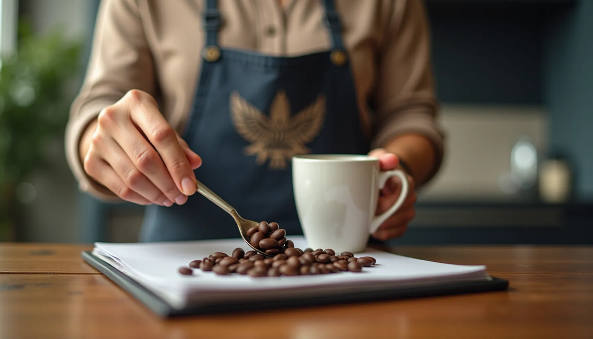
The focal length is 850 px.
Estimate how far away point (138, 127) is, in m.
0.751
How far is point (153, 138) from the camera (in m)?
0.726
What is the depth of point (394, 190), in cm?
83.1
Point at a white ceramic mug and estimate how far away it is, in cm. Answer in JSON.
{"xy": [341, 198], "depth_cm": 77.0}
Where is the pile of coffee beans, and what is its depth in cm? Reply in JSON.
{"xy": [279, 262], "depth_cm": 65.1}
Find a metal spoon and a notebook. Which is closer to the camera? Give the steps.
Metal spoon: at (233, 214), depth ≈ 77.9 cm
Notebook: at (250, 293), depth ≈ 59.6 cm
Comparison: 59.6 < 77.9
Answer: notebook
